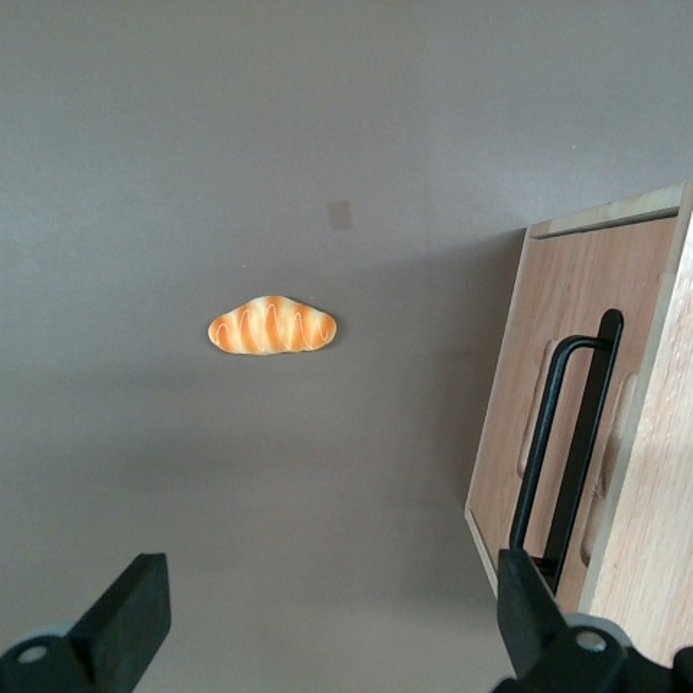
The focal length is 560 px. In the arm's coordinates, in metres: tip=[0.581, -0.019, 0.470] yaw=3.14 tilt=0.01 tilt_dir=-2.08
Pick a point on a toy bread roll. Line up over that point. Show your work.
Toy bread roll: at (266, 325)
Spot straight below the gripper: (356, 334)
Gap right in the picture ≈ -0.094 m
Gap up in the picture ≈ 0.016 m
Picture right, in the arm's axes = (cos(yaw), sin(yaw)) = (cos(3.14), sin(3.14)) = (-1.000, 0.002)
Picture up, in the arm's axes = (-sin(yaw), cos(yaw)) = (-0.002, -1.000)
Move = gap right × picture right + gap up × picture up = -0.094 × (-1.000, 0.002) + 0.016 × (-0.002, -1.000) = (0.094, -0.016) m
Target = tip + move = (0.581, -0.019) + (0.094, -0.016) = (0.675, -0.035) m
Distance to move = √(0.094² + (-0.016)²) = 0.095 m
Lined up to begin with (within 0.02 m)? 0.095 ≥ 0.02, so no
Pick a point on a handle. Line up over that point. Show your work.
Handle: at (605, 345)
Spot straight below the gripper: (356, 334)
Gap right in the picture ≈ 0.165 m
Gap up in the picture ≈ 0.025 m
Picture right, in the arm's axes = (cos(yaw), sin(yaw)) = (cos(3.14), sin(3.14)) = (-1.000, 0.002)
Picture up, in the arm's axes = (-sin(yaw), cos(yaw)) = (-0.002, -1.000)
Move = gap right × picture right + gap up × picture up = 0.165 × (-1.000, 0.002) + 0.025 × (-0.002, -1.000) = (-0.165, -0.025) m
Target = tip + move = (0.581, -0.019) + (-0.165, -0.025) = (0.416, -0.044) m
Distance to move = √((-0.165)² + (-0.025)²) = 0.167 m
Lined up to begin with (within 0.02 m)? 0.167 ≥ 0.02, so no
